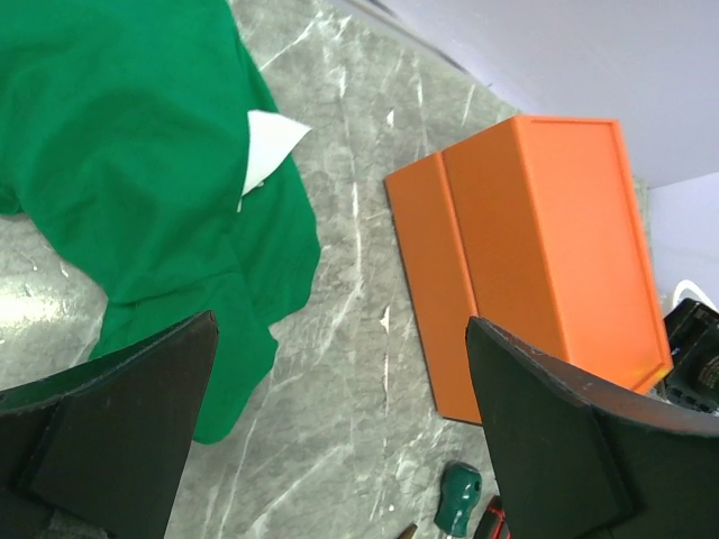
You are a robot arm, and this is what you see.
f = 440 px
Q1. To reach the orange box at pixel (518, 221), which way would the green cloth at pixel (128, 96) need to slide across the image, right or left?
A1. right

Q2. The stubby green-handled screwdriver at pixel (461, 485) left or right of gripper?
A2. right

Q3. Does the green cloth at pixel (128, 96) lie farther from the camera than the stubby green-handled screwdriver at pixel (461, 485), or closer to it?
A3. closer

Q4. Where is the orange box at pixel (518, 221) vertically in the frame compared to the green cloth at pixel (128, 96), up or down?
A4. down

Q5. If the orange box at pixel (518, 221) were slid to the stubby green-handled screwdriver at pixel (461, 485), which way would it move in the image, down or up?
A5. down

